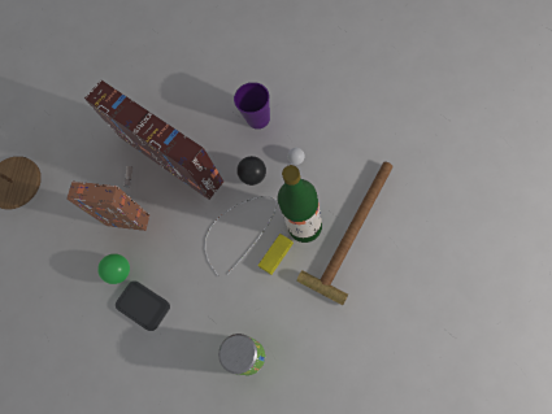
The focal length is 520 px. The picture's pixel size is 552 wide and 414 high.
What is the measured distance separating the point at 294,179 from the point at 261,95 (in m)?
0.412

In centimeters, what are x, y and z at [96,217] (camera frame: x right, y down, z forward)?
(-39.3, 2.3, 114.8)

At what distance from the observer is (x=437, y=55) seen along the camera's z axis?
1249 mm

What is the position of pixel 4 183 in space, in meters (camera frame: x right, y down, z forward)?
(-0.654, -0.056, 1.272)

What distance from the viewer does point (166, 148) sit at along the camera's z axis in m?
1.052

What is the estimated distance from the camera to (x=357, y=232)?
111.1 centimetres

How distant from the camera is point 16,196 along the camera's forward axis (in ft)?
4.119

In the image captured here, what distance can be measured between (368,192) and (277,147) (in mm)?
246

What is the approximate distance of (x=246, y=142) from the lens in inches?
48.75

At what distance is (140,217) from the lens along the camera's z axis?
3.809 ft

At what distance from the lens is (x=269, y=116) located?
122.6 cm

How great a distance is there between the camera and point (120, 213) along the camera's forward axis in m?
1.083

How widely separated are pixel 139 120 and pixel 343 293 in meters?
0.556

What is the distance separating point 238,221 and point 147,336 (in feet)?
1.040

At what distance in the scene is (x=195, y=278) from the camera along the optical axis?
1142mm

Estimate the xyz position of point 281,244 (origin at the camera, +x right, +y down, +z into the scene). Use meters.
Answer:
(0.012, 0.082, 1.119)
